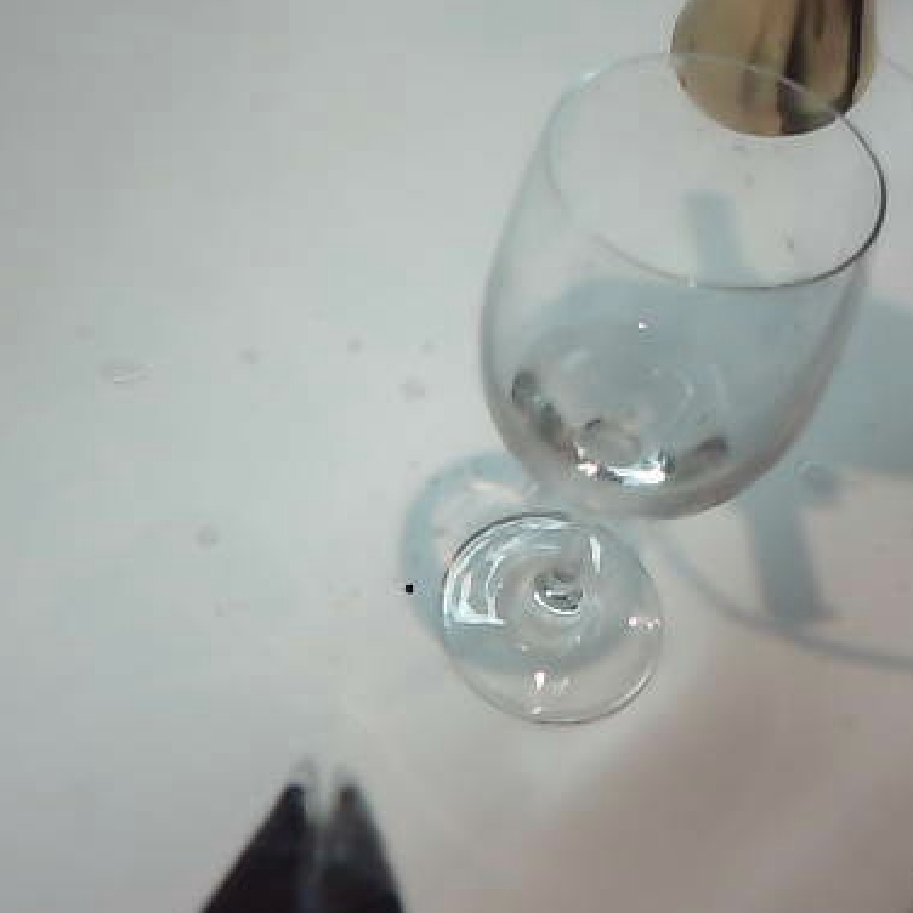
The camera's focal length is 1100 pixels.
left/right shift for the jigger seen at (775, 32) (cm) ... right: 9
fingertip plane to the jigger seen at (775, 32) (cm) ... 20
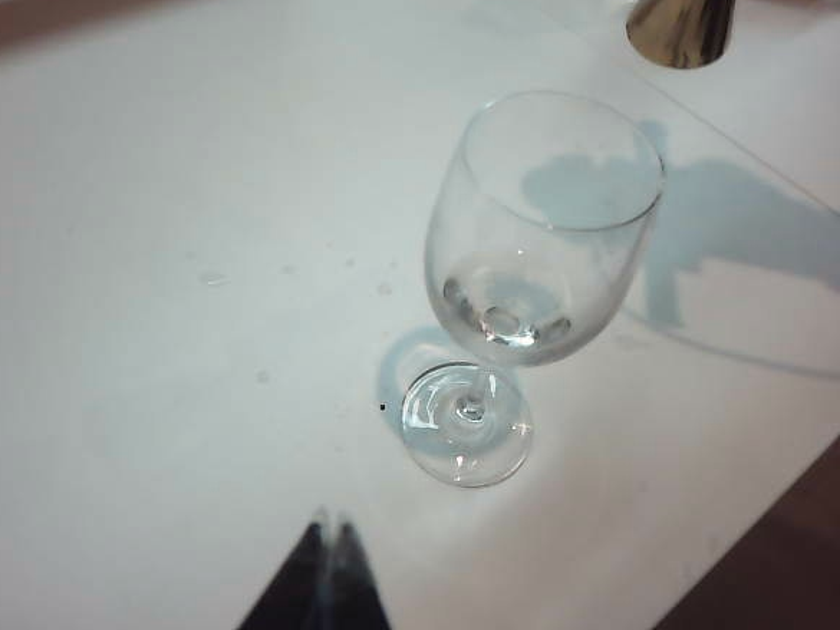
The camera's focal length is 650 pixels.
left/right shift for the jigger seen at (684, 6) (cm) ... right: 15
fingertip plane to the jigger seen at (684, 6) (cm) ... 28
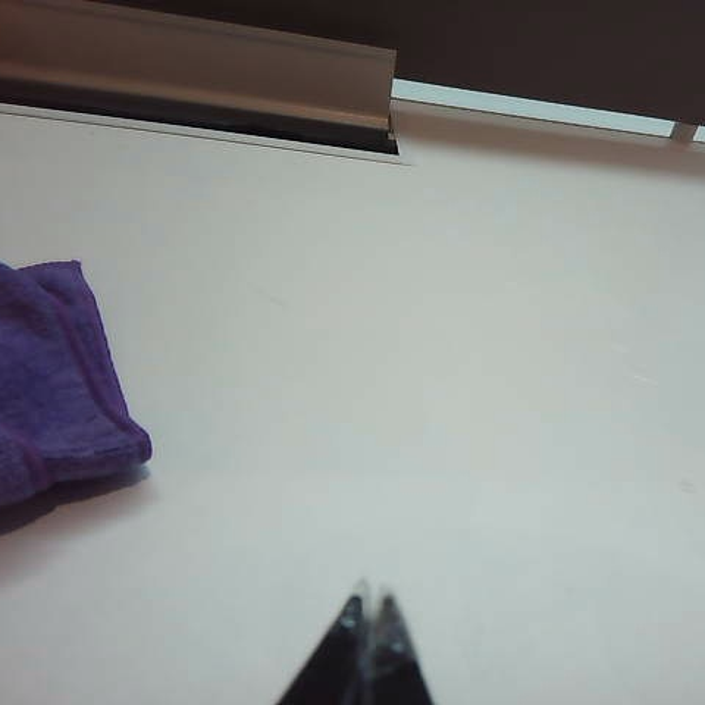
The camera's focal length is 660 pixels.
left/right shift for the purple cloth seen at (19, 376) (cm) ... left: 16
fingertip plane to the purple cloth seen at (19, 376) (cm) ... 16
